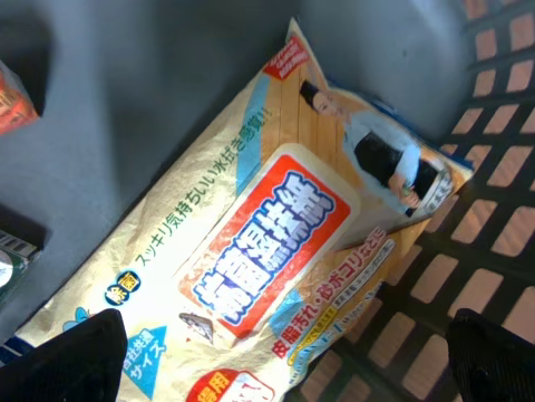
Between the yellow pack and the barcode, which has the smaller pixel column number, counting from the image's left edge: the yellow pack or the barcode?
The barcode

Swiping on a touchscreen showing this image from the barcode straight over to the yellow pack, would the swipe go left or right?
Right

